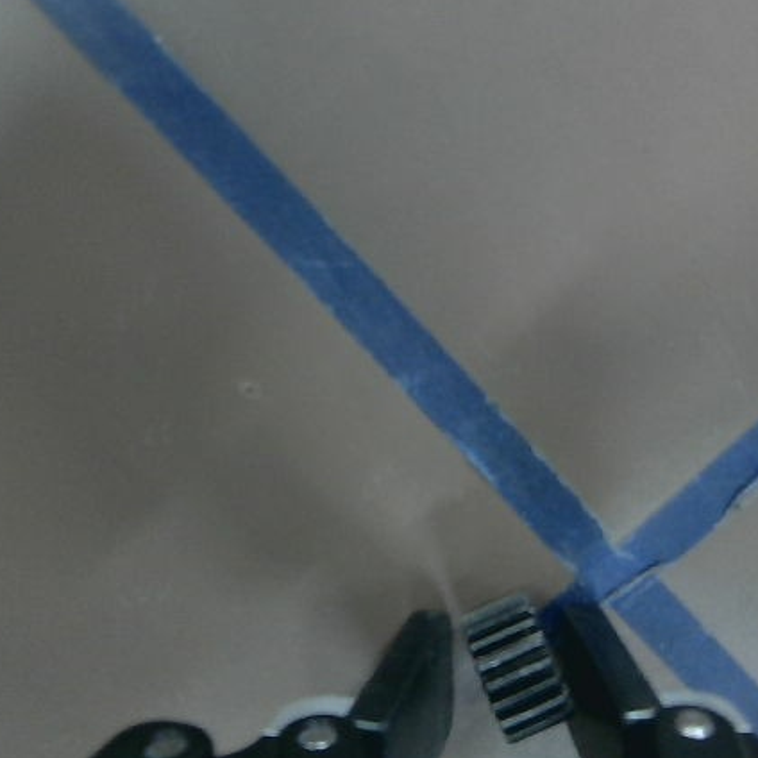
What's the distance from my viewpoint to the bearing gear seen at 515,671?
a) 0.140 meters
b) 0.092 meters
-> a) 0.140 meters
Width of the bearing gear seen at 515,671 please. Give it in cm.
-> 1.3 centimeters
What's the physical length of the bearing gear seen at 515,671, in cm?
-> 2.3 centimeters
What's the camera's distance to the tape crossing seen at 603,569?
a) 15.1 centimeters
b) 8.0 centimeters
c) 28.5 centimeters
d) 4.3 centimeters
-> a) 15.1 centimeters
